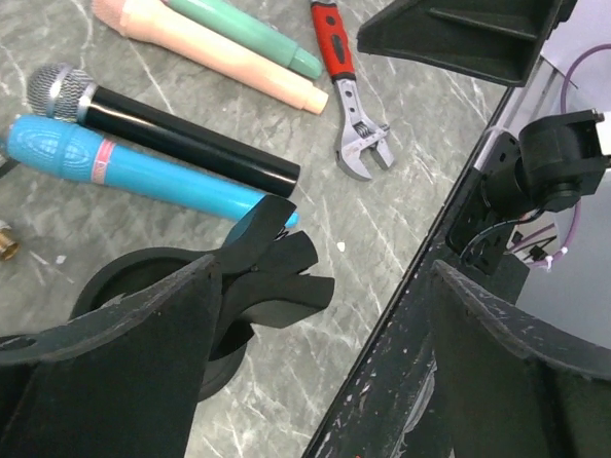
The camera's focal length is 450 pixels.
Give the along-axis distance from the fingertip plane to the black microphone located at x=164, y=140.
20.8 centimetres
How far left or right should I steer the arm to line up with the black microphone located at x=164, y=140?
14.9 centimetres left
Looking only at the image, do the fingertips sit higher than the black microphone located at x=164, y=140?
no
